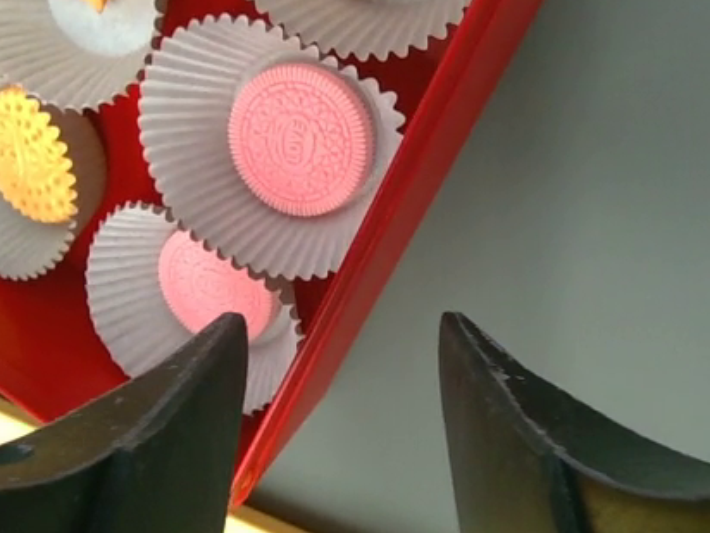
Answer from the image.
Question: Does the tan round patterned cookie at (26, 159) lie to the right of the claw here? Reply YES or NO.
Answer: NO.

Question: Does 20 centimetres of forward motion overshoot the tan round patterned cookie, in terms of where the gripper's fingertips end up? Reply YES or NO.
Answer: YES.

